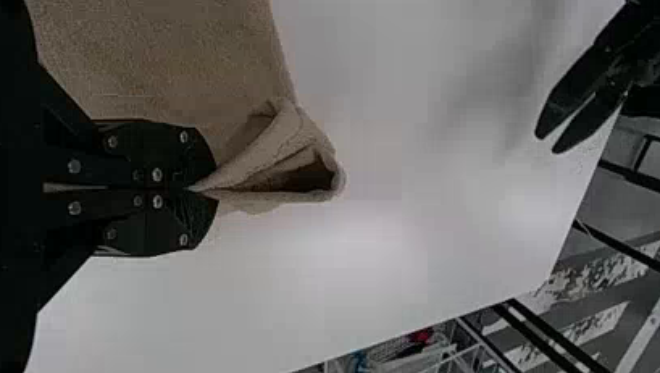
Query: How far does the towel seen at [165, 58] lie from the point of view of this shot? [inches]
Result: Approximately 11 in.
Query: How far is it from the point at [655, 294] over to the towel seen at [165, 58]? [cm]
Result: That's roughly 521 cm.
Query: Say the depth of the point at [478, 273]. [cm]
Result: The camera is 58 cm from the point at [478, 273].
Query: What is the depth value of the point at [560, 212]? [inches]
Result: 24 in, roughly.
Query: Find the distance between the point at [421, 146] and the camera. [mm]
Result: I'd say 418 mm.
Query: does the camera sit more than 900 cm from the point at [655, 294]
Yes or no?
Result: No
